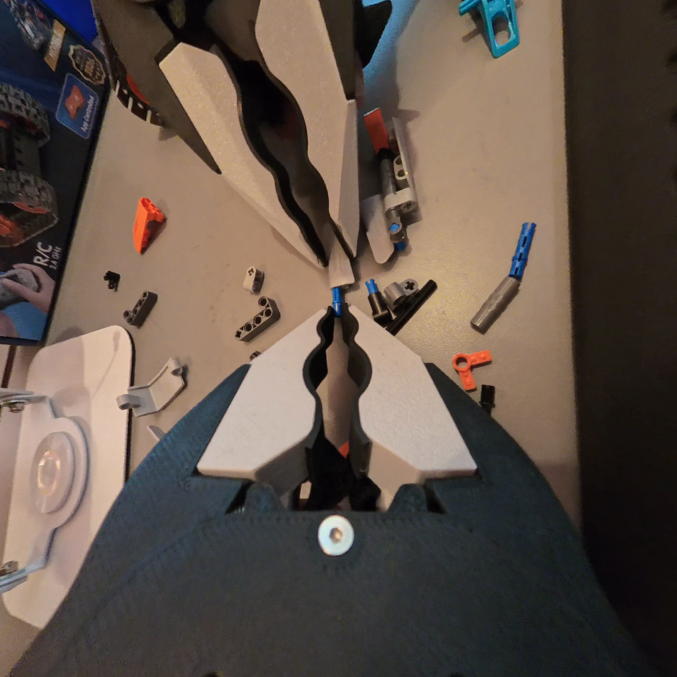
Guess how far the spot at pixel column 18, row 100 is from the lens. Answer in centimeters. Depth: 25.7 centimeters.
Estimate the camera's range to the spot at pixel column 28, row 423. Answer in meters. Depth: 0.270 meters.
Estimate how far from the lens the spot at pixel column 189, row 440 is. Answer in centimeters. Maybe 7.0 centimeters.
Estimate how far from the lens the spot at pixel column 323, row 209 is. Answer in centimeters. 17.1 centimeters or so.
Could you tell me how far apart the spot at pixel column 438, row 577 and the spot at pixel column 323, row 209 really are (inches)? I get 6.8 inches.
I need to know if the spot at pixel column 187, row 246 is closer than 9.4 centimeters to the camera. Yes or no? no
